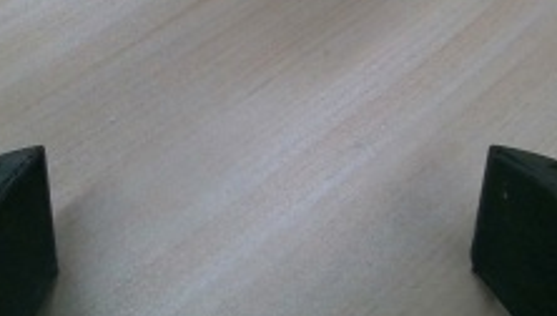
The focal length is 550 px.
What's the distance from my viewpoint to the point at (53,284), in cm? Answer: ~10.4 cm
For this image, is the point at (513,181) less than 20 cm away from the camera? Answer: yes
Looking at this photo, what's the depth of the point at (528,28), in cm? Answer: ~14.6 cm
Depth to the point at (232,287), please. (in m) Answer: ~0.107 m
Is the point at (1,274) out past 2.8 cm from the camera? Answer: yes
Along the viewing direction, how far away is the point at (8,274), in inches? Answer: ~2.9 in
